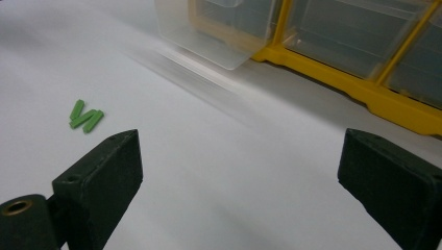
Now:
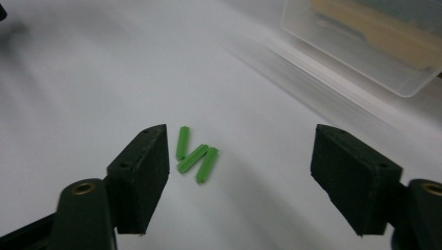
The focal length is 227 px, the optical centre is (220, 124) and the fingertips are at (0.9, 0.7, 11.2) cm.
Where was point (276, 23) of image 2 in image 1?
[156, 33]
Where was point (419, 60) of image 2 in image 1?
[259, 56]
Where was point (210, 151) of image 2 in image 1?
[96, 112]
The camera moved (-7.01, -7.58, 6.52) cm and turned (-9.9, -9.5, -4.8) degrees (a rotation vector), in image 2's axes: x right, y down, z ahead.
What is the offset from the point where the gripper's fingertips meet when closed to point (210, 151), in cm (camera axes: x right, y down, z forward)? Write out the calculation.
Match in image 1: (96, 112)
Lens distortion: small
Corrected for the turn = (96, 112) rotated by (9.9, 9.5, 4.8) degrees = (142, 66)
Shift in y = 66 − 151 = -85 px
Pixels from centre = 66 − 124 = -58 px
Depth = (focal length × move down − pixels from centre × move ahead) / shift = (227 × (-7.58) − (-58) × 6.52) / (-85) = (-1720.66 − (-378.16)) / (-85) = -1342.5 / (-85) = 15.8 cm
Right of the camera = (x − centre x) × depth / focal length = (210 − 220) × 15.8 / 227 = -0.7 cm
Down from the camera = (y − centre y) × depth / focal length = (151 − 124) × 15.8 / 227 = 1.9 cm
From the fingertips = (right, down, depth) − fingertips = (-0.7, 1.9, 15.8) − (0.9, 0.7, 11.2) = (-1.6, 1.2, 4.6) cm
Between the fingers? no
